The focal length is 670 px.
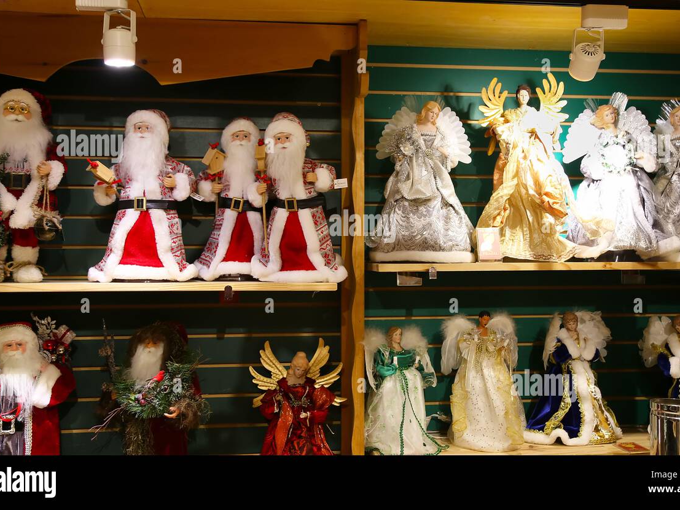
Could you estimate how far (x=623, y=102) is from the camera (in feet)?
8.87

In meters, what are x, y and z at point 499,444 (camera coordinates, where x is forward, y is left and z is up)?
(2.51, -0.60, -0.71)

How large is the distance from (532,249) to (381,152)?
0.69 meters

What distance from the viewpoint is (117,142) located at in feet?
8.82

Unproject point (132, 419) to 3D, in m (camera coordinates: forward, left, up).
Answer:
(2.46, 0.75, -0.60)

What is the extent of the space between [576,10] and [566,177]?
635mm

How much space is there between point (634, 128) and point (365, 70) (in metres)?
1.15

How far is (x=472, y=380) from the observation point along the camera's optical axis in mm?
2596

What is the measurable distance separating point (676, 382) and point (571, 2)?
1.53 metres

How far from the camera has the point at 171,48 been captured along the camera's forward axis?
7.91ft

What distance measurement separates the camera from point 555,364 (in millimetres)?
2689

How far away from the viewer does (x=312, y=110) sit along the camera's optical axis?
9.03 ft

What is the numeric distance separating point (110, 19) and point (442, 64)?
130 centimetres

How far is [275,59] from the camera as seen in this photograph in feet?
7.94

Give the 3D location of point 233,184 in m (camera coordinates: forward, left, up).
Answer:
(2.57, 0.40, 0.27)

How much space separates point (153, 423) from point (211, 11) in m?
1.47

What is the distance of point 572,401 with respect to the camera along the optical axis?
2.63 m

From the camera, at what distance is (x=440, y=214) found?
8.34 feet
